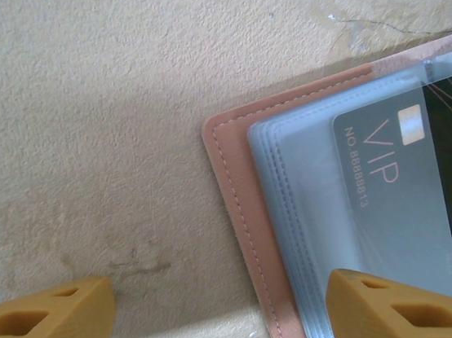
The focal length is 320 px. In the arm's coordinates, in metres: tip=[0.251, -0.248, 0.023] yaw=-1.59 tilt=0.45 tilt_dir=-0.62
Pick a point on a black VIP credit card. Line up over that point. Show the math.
Black VIP credit card: at (408, 147)
Spot straight below the gripper: (209, 274)
Offset right in the picture ≈ 0.062 m
Offset up in the picture ≈ 0.041 m
Picture right, in the arm's axes = (cos(yaw), sin(yaw)) = (cos(-1.59), sin(-1.59)) = (-0.019, -1.000)
Picture up, in the arm's axes = (-sin(yaw), cos(yaw)) = (1.000, -0.019)
Move = offset right × picture right + offset up × picture up = 0.062 × (-0.019, -1.000) + 0.041 × (1.000, -0.019) = (0.040, -0.063) m
Goal = tip + move = (0.251, -0.248) + (0.040, -0.063) = (0.291, -0.311) m
Length of the move = √(0.040² + (-0.063)²) = 0.075 m
Lined up before the move (within 0.02 m)? 0.075 ≥ 0.02, so no
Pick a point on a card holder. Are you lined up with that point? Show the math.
Card holder: at (225, 131)
Spot straight below the gripper: (209, 274)
Offset right in the picture ≈ 0.004 m
Offset up in the picture ≈ 0.046 m
Picture right, in the arm's axes = (cos(yaw), sin(yaw)) = (cos(-1.59), sin(-1.59)) = (-0.019, -1.000)
Picture up, in the arm's axes = (-sin(yaw), cos(yaw)) = (1.000, -0.019)
Move = offset right × picture right + offset up × picture up = 0.004 × (-0.019, -1.000) + 0.046 × (1.000, -0.019) = (0.046, -0.005) m
Goal = tip + move = (0.251, -0.248) + (0.046, -0.005) = (0.297, -0.253) m
Length of the move = √(0.046² + (-0.005)²) = 0.046 m
Lined up (within 0.02 m)? 0.046 ≥ 0.02, so no
